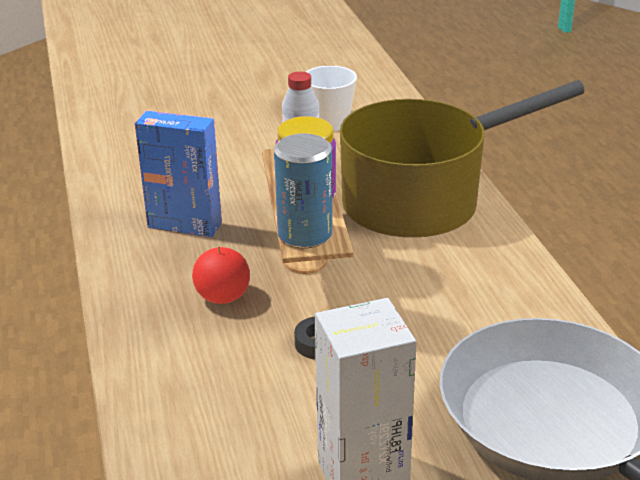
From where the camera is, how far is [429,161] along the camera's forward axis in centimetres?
158.6

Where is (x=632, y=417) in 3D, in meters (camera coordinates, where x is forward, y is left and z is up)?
(1.133, -0.337, -0.191)

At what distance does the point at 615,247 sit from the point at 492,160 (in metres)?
0.587

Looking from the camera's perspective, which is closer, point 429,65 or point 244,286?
point 244,286

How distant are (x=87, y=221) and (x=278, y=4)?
0.874 meters

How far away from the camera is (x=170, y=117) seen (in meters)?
1.393

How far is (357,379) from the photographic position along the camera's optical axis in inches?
37.39

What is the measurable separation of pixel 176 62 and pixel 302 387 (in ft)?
3.087

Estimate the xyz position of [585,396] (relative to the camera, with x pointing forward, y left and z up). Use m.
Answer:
(1.162, -0.293, -0.173)

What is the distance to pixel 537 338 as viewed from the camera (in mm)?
1213

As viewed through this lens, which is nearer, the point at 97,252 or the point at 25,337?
the point at 97,252

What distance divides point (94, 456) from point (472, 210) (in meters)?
1.228

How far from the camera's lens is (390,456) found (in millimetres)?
1017

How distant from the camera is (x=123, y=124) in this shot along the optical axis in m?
1.740

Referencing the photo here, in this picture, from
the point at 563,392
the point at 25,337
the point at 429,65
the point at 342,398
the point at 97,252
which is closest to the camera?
the point at 342,398

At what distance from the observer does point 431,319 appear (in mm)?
1289

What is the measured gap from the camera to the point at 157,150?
54.94 inches
